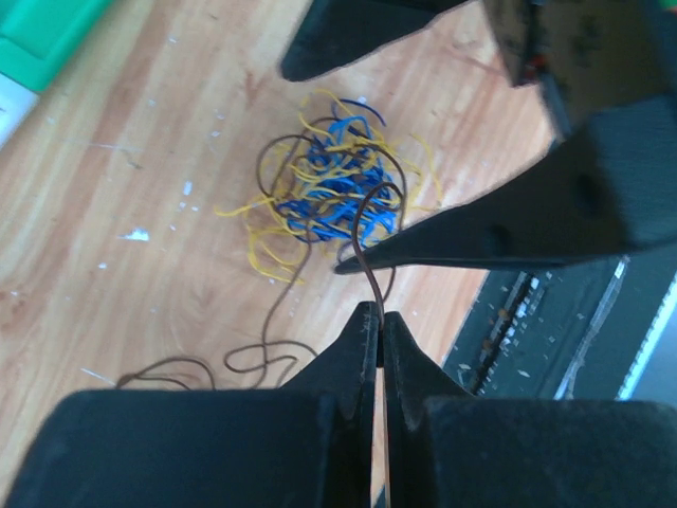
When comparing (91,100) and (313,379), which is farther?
(91,100)

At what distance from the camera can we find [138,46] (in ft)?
0.931

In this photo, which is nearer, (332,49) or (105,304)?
(332,49)

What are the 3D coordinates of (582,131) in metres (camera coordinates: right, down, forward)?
(0.037, -0.018, 0.066)

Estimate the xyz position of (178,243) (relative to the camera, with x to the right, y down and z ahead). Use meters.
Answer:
(-0.101, -0.006, 0.300)

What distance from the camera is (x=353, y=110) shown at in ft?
0.999

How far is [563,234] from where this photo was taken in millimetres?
80

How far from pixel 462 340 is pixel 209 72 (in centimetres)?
25.3

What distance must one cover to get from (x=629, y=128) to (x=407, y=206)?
0.840ft

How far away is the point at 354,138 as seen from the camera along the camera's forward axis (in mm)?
306

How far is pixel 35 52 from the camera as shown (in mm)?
244

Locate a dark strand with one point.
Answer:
[358, 231]

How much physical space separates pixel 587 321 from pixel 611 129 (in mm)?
332

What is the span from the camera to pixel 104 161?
0.289m

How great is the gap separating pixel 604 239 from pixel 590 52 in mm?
40

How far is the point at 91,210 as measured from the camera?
0.291m

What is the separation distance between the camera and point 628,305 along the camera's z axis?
1.135 ft

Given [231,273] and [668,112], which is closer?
[668,112]
